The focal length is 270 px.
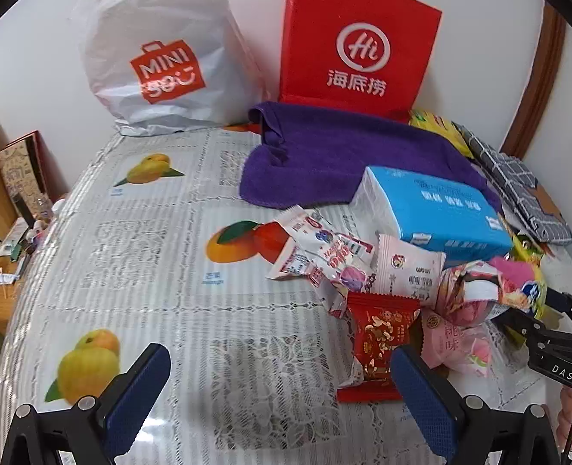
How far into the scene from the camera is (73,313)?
6.07 inches

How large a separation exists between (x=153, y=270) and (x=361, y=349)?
166 mm

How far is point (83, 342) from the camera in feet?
0.46

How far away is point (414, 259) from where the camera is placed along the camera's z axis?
173 mm

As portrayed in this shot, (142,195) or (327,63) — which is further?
(327,63)

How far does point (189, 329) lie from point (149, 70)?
1.124 ft

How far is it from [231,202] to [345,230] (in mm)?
114

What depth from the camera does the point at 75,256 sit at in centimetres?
19.2

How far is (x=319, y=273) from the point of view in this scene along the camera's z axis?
0.595 feet

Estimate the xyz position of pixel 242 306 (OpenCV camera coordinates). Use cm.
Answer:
(-3.1, 5.2, 18.2)

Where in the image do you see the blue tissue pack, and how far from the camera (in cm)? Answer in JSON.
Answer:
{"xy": [436, 211], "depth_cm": 19.4}

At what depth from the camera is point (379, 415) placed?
0.13 meters

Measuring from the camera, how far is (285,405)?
0.13m

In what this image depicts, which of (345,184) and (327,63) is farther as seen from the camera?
(327,63)

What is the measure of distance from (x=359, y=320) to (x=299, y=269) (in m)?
0.06

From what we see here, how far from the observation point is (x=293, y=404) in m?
0.13

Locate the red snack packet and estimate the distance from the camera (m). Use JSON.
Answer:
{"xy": [380, 341], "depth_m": 0.141}

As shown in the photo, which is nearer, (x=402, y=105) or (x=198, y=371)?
(x=198, y=371)

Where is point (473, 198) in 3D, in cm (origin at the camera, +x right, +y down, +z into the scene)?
(19.3, -4.3, 22.4)
